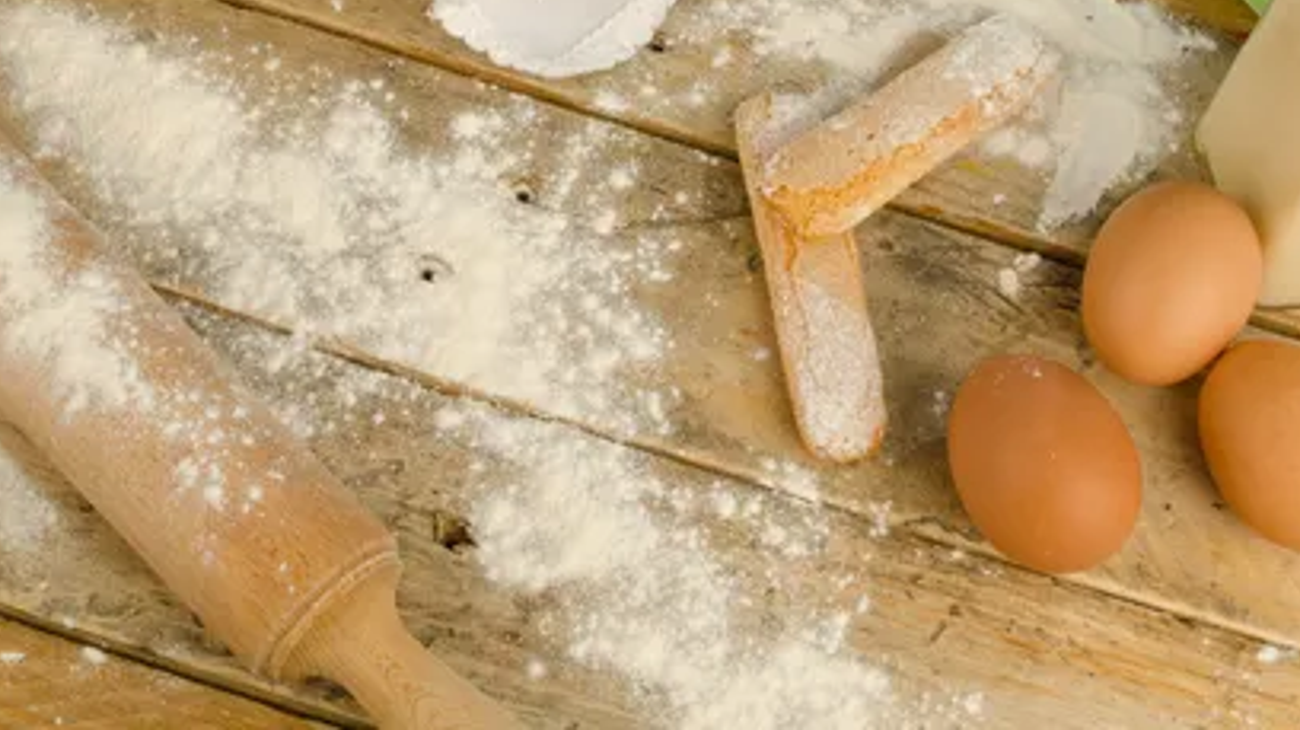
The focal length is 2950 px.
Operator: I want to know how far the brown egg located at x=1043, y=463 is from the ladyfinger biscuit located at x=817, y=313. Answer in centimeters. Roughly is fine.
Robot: 7 centimeters
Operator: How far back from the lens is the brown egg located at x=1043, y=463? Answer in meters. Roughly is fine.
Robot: 0.73 meters
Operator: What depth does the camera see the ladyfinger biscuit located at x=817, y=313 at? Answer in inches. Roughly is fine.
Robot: 30 inches
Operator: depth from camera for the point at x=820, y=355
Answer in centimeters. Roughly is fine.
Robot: 76 centimeters
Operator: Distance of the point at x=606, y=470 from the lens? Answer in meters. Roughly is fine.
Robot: 0.76 meters
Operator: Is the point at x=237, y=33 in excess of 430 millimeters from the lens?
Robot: yes
